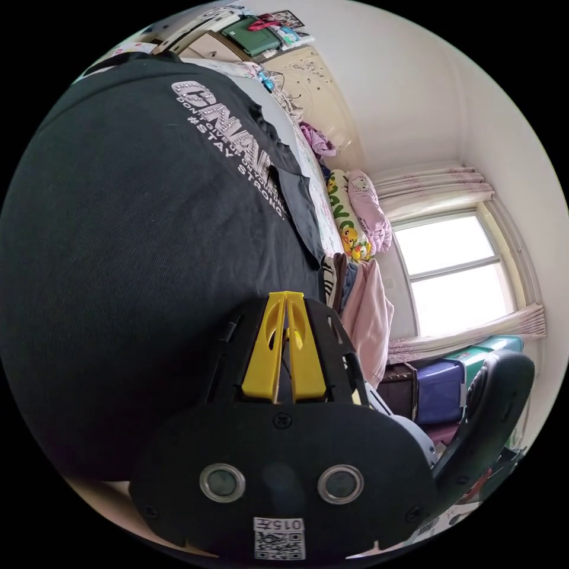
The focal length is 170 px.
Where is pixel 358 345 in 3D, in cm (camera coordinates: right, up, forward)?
(19.4, -15.1, 41.0)

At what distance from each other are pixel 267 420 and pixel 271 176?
1.200 ft

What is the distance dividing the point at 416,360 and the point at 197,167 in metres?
1.71

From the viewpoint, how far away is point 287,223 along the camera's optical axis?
0.31m

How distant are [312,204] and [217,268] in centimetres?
45.5

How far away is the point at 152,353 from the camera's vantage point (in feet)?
0.24

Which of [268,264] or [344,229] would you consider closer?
[268,264]

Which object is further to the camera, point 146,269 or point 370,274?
point 370,274

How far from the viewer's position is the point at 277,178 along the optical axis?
30.9 cm

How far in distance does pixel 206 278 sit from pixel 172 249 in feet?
0.12

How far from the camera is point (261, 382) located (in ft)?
0.21

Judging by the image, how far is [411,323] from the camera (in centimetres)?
141.8

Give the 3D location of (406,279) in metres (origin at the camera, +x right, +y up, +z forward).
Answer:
(1.318, 0.106, 1.561)

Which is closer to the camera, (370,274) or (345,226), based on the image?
(370,274)

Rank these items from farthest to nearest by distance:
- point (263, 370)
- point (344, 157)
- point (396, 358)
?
point (344, 157) > point (396, 358) > point (263, 370)

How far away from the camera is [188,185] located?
0.12 meters

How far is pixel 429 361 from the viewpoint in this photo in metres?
1.05

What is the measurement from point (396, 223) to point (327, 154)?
1.30 metres

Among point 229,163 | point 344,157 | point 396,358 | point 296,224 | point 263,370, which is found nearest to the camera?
point 263,370

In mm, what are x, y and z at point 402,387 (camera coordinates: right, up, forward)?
(741, -631, 805)

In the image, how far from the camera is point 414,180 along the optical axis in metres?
1.60

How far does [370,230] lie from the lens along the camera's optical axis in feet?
4.13

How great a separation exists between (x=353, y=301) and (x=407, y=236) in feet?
7.18
